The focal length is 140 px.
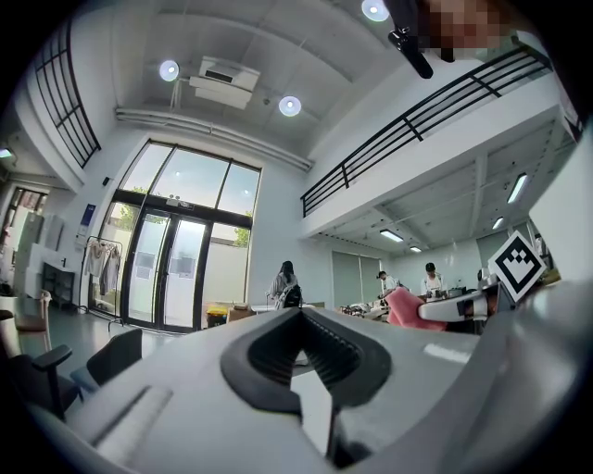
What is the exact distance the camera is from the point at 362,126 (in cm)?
232.7

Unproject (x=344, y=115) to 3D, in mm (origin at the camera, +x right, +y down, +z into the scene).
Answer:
(1069, -2846, 2517)

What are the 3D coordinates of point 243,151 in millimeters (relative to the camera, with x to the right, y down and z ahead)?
(-1417, -2293, 3189)

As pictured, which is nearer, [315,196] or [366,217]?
[366,217]

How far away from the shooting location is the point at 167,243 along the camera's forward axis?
2128 millimetres

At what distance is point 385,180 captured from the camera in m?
1.673

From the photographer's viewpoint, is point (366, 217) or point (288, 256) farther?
point (288, 256)

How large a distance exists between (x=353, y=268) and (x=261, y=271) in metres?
2.947

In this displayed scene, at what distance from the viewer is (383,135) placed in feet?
6.298

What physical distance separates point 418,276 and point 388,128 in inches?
198.63

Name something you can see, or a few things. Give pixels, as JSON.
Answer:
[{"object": "dark balcony railing", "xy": [435, 106]}]

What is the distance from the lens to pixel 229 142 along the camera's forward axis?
115.30 inches

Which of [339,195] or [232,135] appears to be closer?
[339,195]

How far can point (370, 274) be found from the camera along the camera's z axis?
15.236ft

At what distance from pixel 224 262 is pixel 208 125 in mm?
3199

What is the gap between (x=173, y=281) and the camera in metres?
2.048

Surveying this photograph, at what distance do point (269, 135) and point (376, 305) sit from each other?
6.583 meters

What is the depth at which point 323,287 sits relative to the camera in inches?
134.02
